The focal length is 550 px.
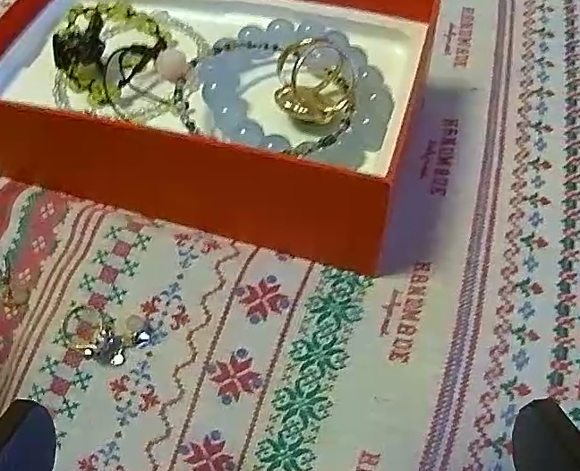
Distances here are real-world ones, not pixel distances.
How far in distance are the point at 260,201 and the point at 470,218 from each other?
0.09 m

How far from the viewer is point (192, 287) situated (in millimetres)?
204

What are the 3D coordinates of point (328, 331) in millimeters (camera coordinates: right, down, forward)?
(13, 34, 191)

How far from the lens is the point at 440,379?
17.6 centimetres

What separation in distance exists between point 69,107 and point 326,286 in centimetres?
12.7

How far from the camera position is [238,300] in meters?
0.20

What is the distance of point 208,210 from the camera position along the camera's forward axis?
20.2 cm

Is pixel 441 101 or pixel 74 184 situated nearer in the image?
pixel 74 184

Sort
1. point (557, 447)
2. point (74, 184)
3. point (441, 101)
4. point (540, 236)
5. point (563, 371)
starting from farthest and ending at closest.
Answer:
1. point (441, 101)
2. point (74, 184)
3. point (540, 236)
4. point (563, 371)
5. point (557, 447)

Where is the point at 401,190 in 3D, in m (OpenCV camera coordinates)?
(0.045, -0.019, 0.222)

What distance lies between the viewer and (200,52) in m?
0.21

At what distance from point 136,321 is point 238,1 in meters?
0.14

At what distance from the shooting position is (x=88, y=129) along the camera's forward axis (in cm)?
18.0

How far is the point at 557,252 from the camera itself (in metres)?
0.20

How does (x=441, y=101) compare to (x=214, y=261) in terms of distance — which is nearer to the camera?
(x=214, y=261)

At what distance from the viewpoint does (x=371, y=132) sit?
0.608 ft

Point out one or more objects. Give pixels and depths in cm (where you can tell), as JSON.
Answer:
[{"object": "cloth", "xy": [573, 269], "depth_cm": 19.2}, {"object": "red box", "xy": [171, 172], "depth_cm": 18.7}, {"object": "gold ring", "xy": [313, 82]}, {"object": "green bead bracelet", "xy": [107, 37]}, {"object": "pale blue bead bracelet", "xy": [251, 109]}]

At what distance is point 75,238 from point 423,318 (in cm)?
14.3
